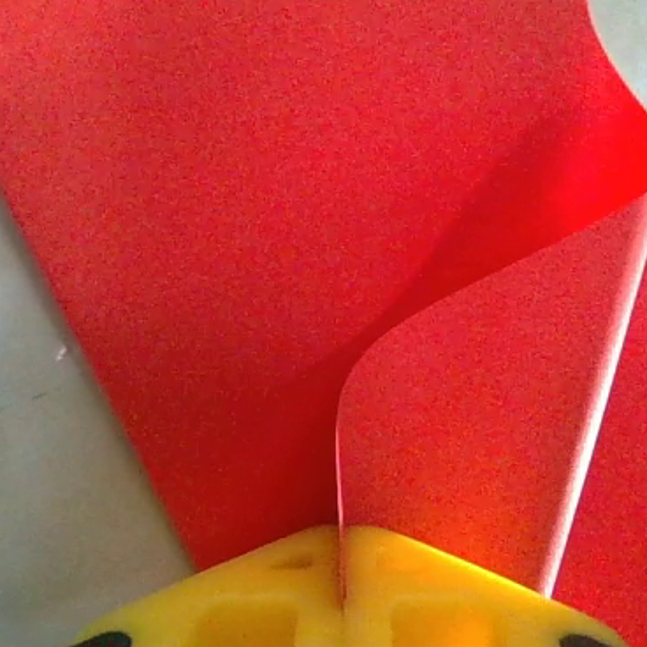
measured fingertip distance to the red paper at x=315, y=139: 5.6 cm.
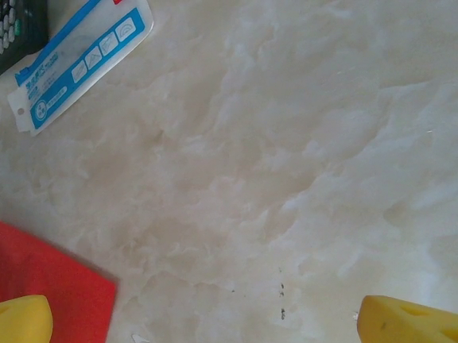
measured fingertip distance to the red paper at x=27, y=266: 27.7 cm.
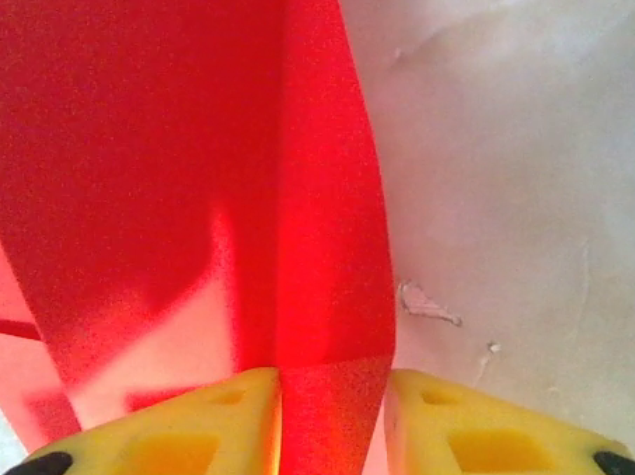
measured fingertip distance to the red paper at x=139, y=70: 6.6 cm.
